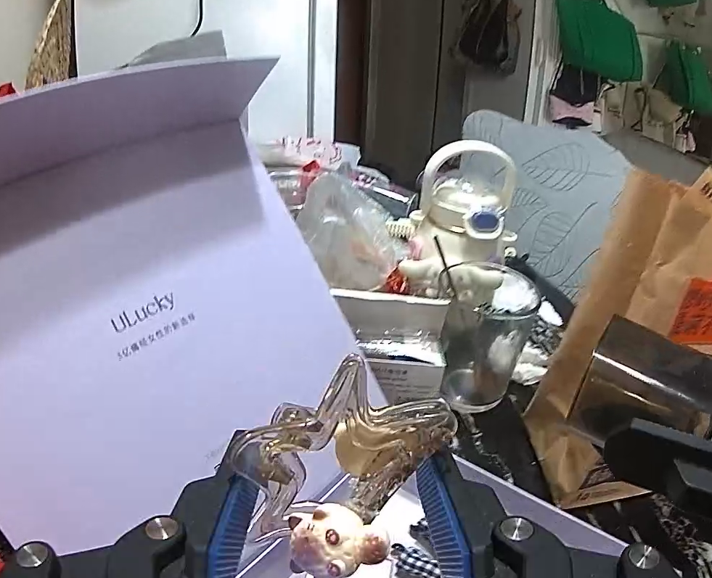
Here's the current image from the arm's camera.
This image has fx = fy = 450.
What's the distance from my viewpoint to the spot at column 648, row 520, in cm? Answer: The camera is 26.7 centimetres from the spot at column 648, row 520.
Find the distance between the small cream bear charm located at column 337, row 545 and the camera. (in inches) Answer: Around 3.2 inches.
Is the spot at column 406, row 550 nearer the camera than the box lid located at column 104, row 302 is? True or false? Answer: false
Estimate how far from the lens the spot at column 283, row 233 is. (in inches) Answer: Somewhere near 10.2 inches.
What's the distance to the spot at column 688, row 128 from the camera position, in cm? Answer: That's 183.0 centimetres.
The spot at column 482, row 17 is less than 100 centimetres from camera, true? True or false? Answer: false
